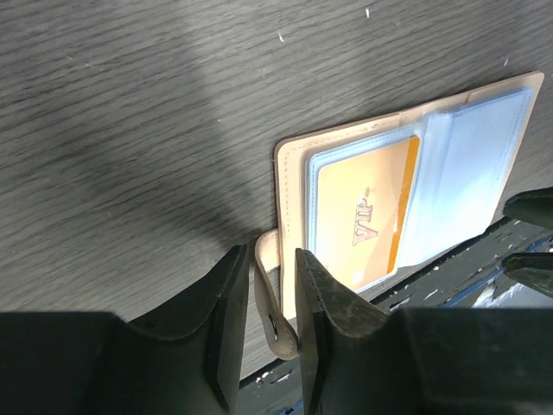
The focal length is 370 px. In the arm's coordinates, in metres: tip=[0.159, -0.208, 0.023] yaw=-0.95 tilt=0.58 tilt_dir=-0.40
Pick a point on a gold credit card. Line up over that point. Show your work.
Gold credit card: at (364, 181)
Going straight down, the gripper lands at: (255, 239)
Offset right in the image ≈ 0.050 m
Offset up in the image ≈ 0.017 m
Image right, in the arm's axes = (cos(yaw), sin(yaw)) = (cos(-0.95), sin(-0.95)) = (0.582, -0.813)
Image up, in the arm's axes = (-sin(yaw), cos(yaw)) = (0.813, 0.582)
Move = offset right · image right + offset up · image up = 0.050 · (0.582, -0.813) + 0.017 · (0.813, 0.582) = (0.043, -0.031) m
Target = tip + move = (0.159, -0.208) + (0.043, -0.031) = (0.202, -0.239) m
Distance to move = √(0.043² + (-0.031)²) = 0.053 m
Lined up before moving (within 0.02 m)? 0.053 ≥ 0.02, so no
